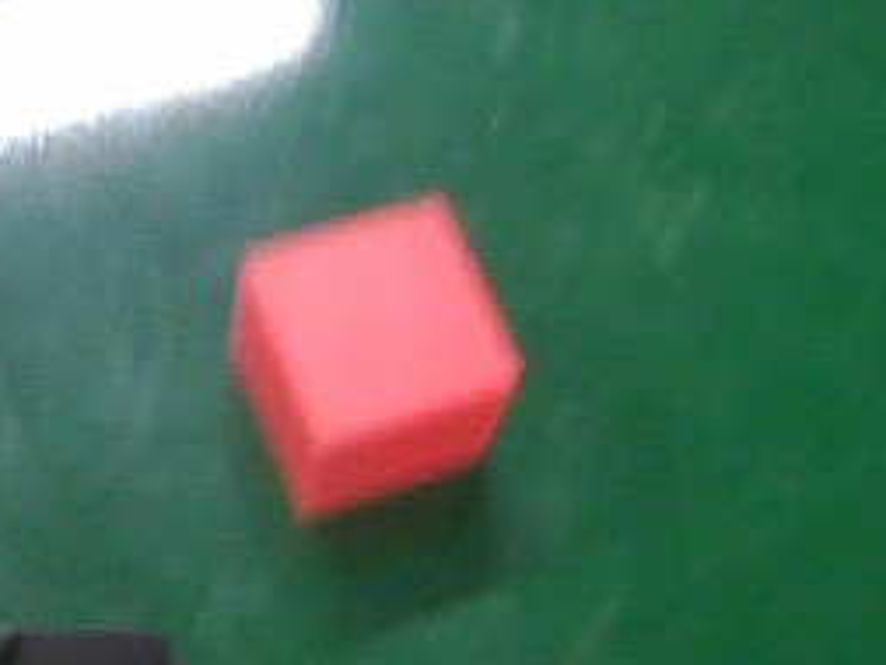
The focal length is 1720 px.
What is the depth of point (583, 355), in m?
0.32
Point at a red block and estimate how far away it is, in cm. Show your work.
Pixel: (376, 358)
Opposite edges: (331, 222), (419, 484)
Size in pixels = √((419 - 331)² + (484 - 222)²) = 276 px
Physical size ≈ 4.8 cm
Depth = focal length × physical size / size in pixels = 1720 × 4.8 / 276 = 29.9 cm
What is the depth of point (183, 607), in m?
0.28
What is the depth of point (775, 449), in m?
0.32
